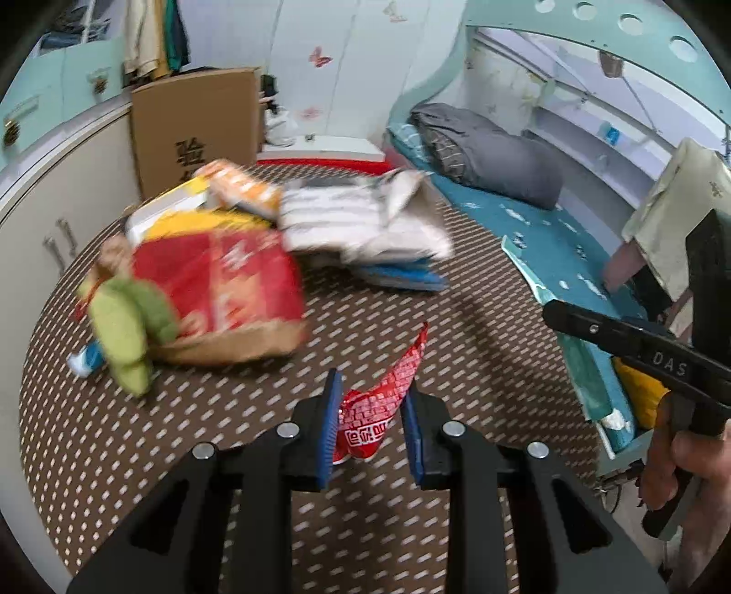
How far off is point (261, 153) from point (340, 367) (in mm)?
1336

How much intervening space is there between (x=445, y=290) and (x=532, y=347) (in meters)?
0.102

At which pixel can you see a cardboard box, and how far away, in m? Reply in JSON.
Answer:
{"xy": [196, 128], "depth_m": 0.650}

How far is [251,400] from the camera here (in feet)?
0.503

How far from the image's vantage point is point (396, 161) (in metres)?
1.472

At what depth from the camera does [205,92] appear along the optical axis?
22.21 inches

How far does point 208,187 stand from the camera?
0.222 meters

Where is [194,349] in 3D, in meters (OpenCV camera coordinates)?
(-0.096, 0.025, 0.133)

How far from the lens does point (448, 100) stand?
4.663 feet

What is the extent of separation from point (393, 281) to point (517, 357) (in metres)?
0.129

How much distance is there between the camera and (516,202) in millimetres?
1317

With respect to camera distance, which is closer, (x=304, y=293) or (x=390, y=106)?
(x=304, y=293)

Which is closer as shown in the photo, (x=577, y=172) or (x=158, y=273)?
(x=158, y=273)

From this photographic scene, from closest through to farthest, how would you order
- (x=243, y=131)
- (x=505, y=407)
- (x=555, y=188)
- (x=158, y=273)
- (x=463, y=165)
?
1. (x=158, y=273)
2. (x=505, y=407)
3. (x=243, y=131)
4. (x=463, y=165)
5. (x=555, y=188)

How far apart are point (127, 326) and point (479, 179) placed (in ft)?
4.614

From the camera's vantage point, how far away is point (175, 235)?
0.479 ft

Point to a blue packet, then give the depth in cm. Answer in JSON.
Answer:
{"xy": [402, 277], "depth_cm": 21.9}

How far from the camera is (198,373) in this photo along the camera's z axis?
0.505 feet

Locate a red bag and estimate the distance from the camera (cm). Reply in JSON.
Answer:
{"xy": [219, 283], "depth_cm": 14.5}

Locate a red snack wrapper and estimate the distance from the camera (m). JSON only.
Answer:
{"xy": [382, 402], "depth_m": 0.097}

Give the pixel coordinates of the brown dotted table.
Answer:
(136, 457)

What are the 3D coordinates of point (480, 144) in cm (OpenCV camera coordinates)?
(55.3, -78.7, 113.7)

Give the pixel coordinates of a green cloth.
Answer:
[123,329]
